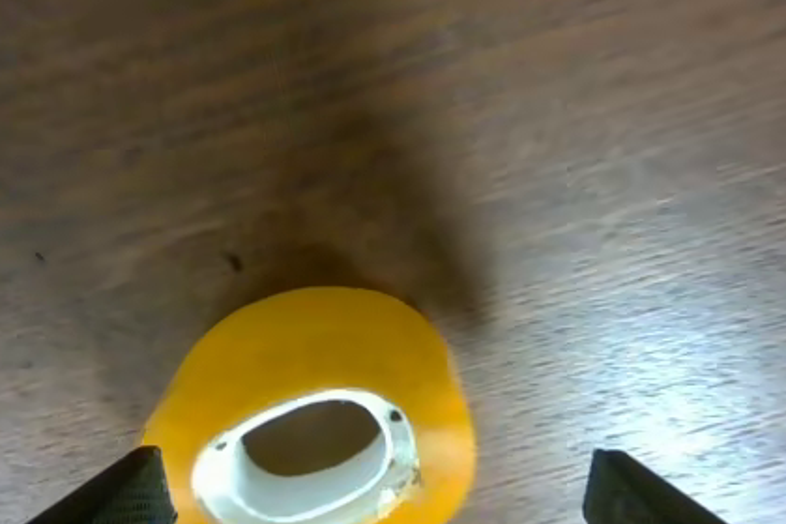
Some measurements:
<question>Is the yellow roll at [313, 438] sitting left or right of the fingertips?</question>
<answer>Hmm, left.</answer>
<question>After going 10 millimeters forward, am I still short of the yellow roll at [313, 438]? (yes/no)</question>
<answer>Yes.</answer>
